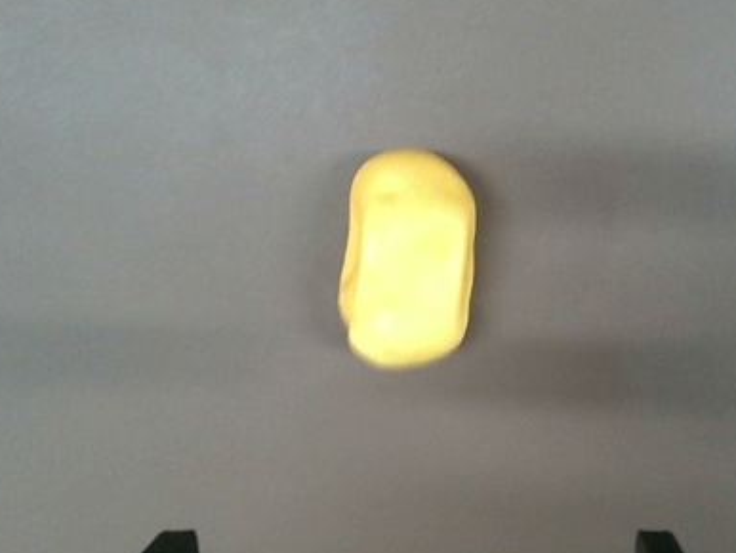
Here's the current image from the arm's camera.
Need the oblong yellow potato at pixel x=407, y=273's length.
86 mm
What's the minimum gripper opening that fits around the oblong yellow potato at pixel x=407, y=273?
51 mm
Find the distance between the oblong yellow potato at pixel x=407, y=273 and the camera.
289 mm
